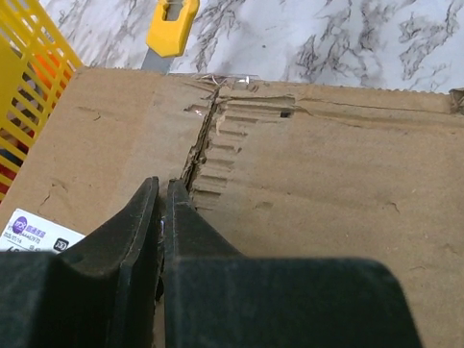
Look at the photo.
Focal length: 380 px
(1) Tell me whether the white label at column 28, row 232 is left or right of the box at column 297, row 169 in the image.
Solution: left
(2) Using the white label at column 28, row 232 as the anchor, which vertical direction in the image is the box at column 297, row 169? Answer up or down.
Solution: up
